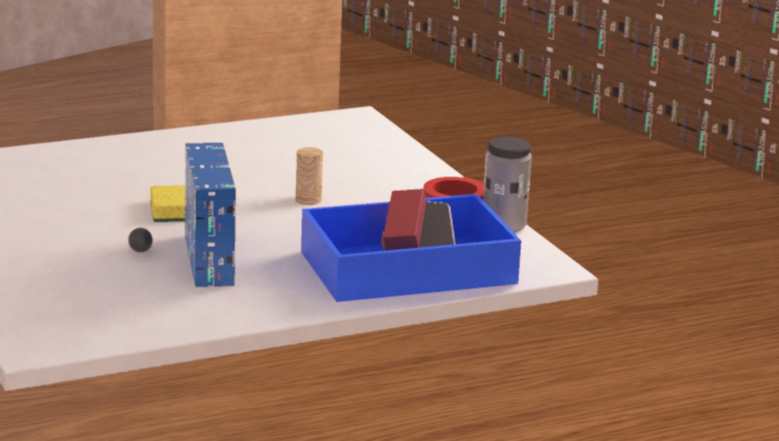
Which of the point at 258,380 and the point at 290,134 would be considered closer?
the point at 290,134

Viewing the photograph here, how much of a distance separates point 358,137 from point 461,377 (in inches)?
52.50

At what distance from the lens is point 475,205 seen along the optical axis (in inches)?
128.58

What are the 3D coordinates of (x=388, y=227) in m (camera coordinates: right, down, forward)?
(-0.002, 0.011, 3.108)

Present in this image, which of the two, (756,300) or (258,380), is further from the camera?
(756,300)

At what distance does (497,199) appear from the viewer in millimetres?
3297

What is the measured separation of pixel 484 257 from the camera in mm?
3093

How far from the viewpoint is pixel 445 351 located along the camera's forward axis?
5048 mm

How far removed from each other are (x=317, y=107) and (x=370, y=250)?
2619 millimetres

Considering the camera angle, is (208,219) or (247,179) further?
(247,179)

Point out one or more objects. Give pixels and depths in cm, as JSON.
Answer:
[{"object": "box", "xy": [209, 214], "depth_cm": 302.5}, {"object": "sponge", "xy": [167, 203], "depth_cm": 330.3}]

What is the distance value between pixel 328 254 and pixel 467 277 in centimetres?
22.2

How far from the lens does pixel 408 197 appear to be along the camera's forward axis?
3160mm

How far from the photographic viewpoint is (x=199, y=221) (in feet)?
9.930

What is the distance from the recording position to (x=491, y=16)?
700.4cm

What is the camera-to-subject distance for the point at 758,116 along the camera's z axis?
6.250 metres

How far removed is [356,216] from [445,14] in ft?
13.220

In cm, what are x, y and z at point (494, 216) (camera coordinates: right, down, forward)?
(16.9, -0.7, 319.0)
